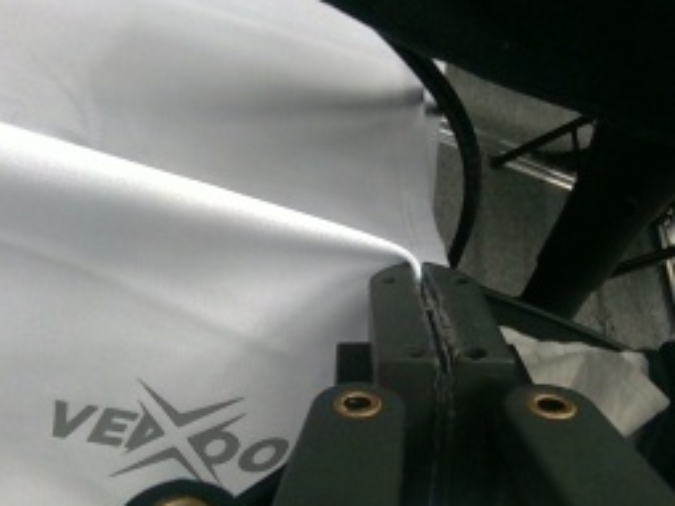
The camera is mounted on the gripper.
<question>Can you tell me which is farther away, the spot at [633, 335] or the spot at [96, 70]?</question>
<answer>The spot at [633, 335].</answer>
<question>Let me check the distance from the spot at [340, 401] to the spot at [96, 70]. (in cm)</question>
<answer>About 22.9 cm.</answer>
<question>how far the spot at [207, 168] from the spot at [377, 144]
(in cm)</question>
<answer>About 7.9 cm.</answer>
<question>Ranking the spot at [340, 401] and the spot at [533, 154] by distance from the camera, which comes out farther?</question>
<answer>The spot at [533, 154].</answer>
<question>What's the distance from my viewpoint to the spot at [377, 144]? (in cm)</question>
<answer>About 27.2 cm.</answer>
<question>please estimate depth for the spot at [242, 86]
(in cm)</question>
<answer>About 27.0 cm.</answer>
